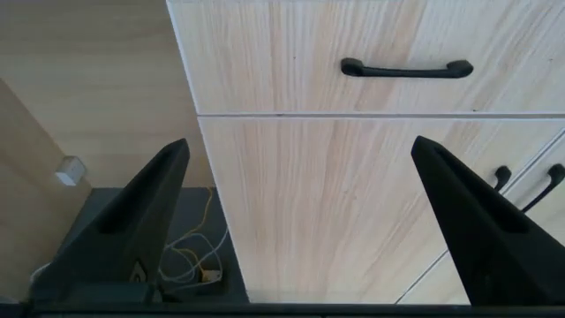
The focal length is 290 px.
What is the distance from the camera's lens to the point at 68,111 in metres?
0.95

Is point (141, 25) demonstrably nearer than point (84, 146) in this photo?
Yes

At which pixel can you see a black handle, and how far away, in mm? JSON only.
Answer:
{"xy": [406, 72], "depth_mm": 305}

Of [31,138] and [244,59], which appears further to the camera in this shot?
[31,138]

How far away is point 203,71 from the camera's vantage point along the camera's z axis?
0.30 metres

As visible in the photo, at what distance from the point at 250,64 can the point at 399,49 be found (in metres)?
0.15

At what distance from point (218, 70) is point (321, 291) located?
0.79m

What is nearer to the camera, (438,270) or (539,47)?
(539,47)

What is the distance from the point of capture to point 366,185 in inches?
19.38

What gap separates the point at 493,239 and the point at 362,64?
0.836 feet

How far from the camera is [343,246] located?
0.66m

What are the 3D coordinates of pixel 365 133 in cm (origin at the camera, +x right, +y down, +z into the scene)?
(11.1, -3.3, 39.3)

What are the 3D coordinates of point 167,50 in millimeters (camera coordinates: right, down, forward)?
(-318, -297, 797)

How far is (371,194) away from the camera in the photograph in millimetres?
514

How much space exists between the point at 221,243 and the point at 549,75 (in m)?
1.04

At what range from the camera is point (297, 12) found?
0.26 meters

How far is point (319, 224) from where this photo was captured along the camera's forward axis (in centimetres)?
58.0

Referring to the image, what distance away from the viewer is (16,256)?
938 mm
